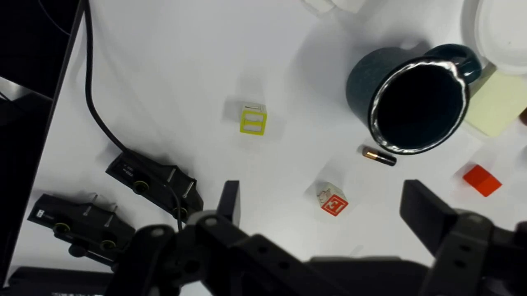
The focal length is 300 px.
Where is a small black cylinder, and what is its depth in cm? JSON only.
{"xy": [378, 156], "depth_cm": 41.6}
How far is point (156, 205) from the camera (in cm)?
41.4
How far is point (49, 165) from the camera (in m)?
0.40
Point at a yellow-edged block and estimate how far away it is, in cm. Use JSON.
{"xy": [253, 119], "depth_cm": 37.4}
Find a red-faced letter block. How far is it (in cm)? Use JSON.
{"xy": [333, 201], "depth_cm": 42.3}
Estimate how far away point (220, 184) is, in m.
0.44
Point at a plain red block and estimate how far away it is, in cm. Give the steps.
Pixel: (481, 181)
Endpoints: (475, 189), (488, 172)
Size in the image = √((488 − 475)² + (189 − 172)²) = 21 px
True size ≈ 3.0 cm
Depth = focal length × true size ÷ size in the image = 300 × 3.0 ÷ 21 = 42.9 cm
